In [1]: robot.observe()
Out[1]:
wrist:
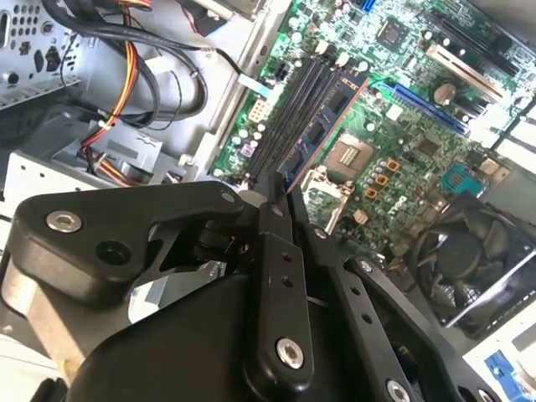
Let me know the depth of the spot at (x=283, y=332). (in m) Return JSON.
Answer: {"result_m": 0.065}
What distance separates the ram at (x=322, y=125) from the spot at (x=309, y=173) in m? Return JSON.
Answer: {"result_m": 0.202}
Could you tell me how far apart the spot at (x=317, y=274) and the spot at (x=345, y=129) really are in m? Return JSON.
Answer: {"result_m": 0.254}
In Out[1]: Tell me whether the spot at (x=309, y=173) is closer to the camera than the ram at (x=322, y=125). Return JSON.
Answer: {"result": false}
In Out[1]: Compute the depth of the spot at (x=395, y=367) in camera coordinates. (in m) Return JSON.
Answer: {"result_m": 0.070}
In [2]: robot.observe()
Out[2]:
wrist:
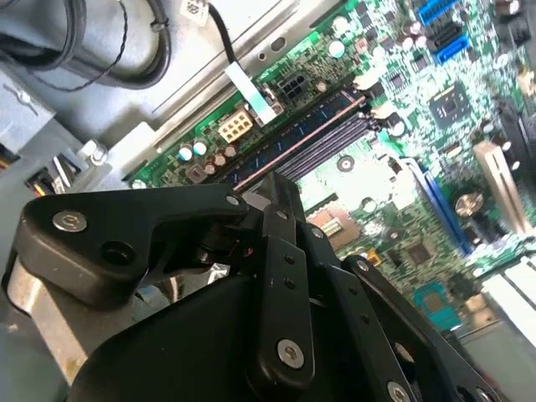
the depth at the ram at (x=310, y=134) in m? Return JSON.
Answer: {"result_m": 0.175}
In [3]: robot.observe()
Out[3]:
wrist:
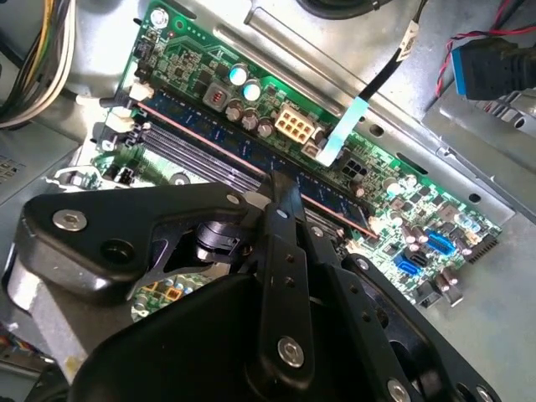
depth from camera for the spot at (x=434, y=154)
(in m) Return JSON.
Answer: {"result_m": 0.198}
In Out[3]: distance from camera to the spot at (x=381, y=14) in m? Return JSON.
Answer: {"result_m": 0.162}
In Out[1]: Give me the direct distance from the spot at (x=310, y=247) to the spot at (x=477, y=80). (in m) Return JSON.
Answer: {"result_m": 0.285}
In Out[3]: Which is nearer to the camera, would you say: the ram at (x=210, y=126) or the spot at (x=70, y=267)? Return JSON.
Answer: {"result": "spot at (x=70, y=267)"}
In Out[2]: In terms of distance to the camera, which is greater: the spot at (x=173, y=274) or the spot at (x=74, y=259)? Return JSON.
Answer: {"result": "spot at (x=173, y=274)"}
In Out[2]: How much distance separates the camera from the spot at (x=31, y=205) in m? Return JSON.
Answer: {"result_m": 0.067}
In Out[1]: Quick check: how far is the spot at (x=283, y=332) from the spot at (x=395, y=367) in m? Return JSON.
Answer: {"result_m": 0.026}
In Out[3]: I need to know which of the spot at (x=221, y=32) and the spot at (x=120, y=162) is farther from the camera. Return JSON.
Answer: {"result": "spot at (x=120, y=162)"}
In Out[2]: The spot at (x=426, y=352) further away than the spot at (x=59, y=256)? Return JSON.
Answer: {"result": true}
